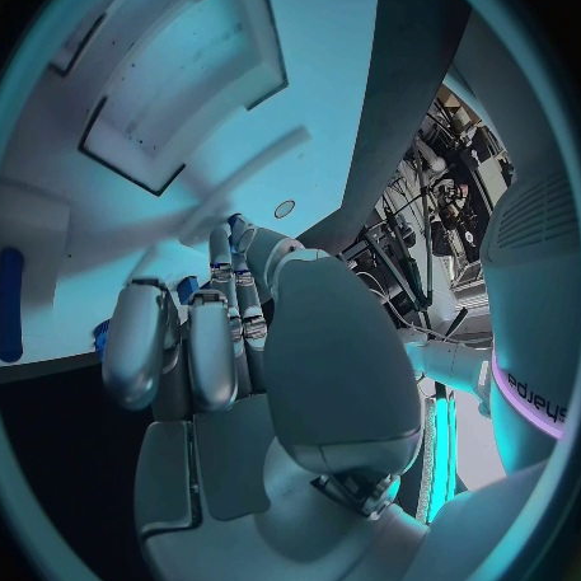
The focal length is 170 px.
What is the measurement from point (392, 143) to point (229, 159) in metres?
0.20

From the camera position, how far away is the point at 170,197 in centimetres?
8.2

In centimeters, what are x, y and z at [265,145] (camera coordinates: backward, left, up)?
(-9.3, 1.5, 7.4)

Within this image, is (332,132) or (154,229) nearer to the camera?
(154,229)

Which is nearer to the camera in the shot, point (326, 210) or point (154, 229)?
point (154, 229)

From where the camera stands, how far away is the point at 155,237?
0.318ft

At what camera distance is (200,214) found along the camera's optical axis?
107mm

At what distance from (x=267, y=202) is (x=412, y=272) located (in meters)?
0.68

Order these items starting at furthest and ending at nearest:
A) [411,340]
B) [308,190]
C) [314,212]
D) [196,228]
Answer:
[411,340] → [314,212] → [308,190] → [196,228]

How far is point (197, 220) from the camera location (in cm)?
10.8

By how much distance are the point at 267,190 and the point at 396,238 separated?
0.69 m

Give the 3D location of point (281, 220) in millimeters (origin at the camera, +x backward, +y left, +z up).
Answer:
(-185, 10, 63)

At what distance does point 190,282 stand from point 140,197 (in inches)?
3.95

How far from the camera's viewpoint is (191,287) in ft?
0.52

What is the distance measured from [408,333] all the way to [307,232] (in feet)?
1.29

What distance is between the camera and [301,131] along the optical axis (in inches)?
3.86

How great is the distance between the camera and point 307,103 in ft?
0.26

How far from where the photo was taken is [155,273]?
0.405 feet

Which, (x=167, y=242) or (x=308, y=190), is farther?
(x=308, y=190)

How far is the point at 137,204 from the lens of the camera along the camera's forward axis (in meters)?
0.07

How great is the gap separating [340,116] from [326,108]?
0.02 m

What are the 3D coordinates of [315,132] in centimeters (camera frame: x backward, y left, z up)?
(-10.5, -2.0, 9.3)

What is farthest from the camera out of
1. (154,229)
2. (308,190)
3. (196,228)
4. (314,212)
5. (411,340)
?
(411,340)
